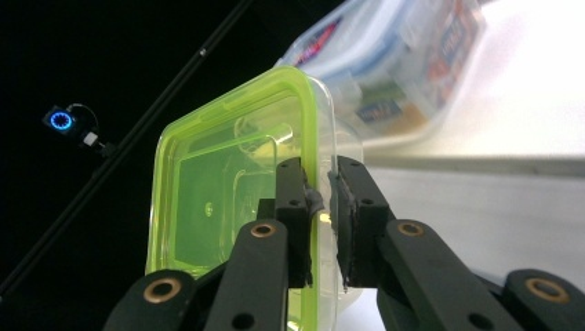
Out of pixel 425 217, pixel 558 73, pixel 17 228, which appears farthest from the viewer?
pixel 17 228

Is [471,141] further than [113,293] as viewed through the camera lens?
No

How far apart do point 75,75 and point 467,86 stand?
1209mm

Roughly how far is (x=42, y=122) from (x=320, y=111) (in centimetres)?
121.2

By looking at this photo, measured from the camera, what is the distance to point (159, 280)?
0.058m

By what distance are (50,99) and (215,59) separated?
0.586m

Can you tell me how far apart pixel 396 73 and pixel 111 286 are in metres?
1.299

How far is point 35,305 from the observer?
39.38 inches

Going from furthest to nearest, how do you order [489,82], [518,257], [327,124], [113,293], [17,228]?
[113,293] > [17,228] > [518,257] > [489,82] > [327,124]

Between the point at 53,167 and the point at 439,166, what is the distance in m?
1.228

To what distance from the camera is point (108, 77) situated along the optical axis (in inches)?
41.62

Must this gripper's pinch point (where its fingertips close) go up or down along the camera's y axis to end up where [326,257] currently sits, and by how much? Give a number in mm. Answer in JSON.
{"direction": "down", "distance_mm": 22}

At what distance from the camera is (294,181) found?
0.302ft

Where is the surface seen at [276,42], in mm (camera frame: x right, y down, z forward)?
(-69, -558, 1356)

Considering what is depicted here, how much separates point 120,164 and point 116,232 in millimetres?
252

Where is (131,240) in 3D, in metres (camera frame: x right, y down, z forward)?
(-0.608, 0.287, 1.133)

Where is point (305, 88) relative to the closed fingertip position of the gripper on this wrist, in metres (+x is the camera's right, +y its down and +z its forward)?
(-0.003, -0.040, 0.018)

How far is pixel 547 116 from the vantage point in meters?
0.136

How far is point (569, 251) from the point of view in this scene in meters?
0.253

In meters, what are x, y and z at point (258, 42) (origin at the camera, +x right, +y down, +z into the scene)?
(-0.146, -0.540, 1.314)

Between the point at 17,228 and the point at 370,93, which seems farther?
the point at 17,228

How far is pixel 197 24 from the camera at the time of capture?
3.883ft

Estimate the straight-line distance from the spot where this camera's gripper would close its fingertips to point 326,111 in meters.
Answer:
0.031

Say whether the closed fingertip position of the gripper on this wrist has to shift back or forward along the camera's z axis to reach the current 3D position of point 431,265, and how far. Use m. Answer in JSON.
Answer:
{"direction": "back", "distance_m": 0.055}

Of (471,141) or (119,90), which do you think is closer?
(471,141)

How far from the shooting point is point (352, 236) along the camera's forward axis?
0.257ft

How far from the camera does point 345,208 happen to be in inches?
3.32
